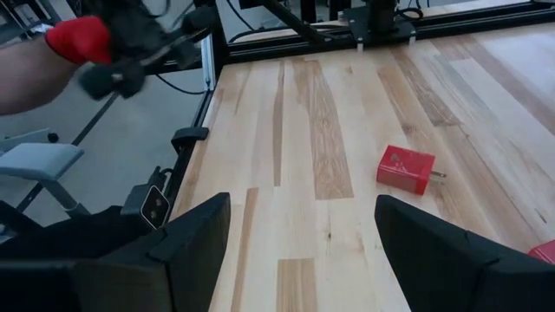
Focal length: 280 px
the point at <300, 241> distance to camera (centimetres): 30.6
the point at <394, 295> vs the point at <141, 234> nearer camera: point at <394, 295>
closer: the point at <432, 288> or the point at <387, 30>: point at <432, 288>
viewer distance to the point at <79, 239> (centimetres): 62.7
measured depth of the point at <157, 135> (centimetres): 203.4
